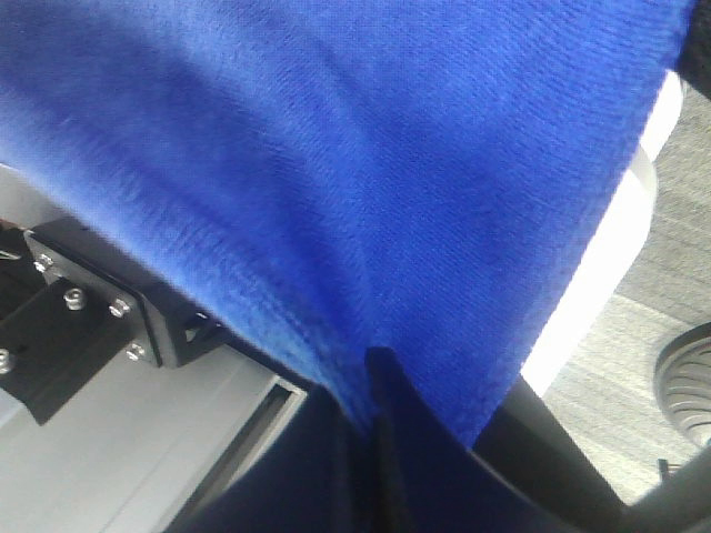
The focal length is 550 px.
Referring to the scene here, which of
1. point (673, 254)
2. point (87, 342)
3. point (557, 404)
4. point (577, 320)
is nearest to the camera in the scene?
point (87, 342)

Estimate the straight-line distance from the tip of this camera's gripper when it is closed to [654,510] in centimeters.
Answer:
11.8

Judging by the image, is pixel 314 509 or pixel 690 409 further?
pixel 690 409

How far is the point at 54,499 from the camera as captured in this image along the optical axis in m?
0.276

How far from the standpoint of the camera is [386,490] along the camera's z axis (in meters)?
0.069

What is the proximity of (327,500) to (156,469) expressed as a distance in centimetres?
29.3

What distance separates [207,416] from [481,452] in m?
0.181

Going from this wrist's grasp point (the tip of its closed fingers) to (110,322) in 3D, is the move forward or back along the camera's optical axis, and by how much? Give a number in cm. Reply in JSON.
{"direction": "forward", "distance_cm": 14.0}

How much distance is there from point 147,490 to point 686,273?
2.755 feet

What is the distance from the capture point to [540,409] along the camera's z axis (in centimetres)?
24.5

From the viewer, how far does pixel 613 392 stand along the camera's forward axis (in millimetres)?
1099

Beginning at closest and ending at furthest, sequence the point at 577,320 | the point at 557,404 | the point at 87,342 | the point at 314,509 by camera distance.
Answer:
the point at 314,509 → the point at 87,342 → the point at 577,320 → the point at 557,404

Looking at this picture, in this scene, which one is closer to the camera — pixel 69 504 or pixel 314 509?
pixel 314 509

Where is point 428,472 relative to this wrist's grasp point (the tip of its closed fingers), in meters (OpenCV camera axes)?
(0.009, -0.002, -0.047)

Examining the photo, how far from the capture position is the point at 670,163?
30.29 inches

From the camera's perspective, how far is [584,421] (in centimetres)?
118.9

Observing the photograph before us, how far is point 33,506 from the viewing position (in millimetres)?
268

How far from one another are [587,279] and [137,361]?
0.282 meters

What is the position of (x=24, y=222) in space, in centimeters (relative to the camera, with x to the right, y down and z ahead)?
(-20.9, -1.6, 35.4)

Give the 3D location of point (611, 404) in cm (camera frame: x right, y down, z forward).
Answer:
(51.2, 31.5, 112.3)

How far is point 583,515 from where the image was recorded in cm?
21.2

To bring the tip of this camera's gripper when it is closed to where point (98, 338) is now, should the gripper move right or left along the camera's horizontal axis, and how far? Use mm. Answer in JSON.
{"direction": "left", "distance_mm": 118}

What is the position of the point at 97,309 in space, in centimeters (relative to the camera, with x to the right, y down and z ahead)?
(-12.1, 2.9, 26.1)

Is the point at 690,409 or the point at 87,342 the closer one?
the point at 87,342

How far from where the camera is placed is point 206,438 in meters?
0.339
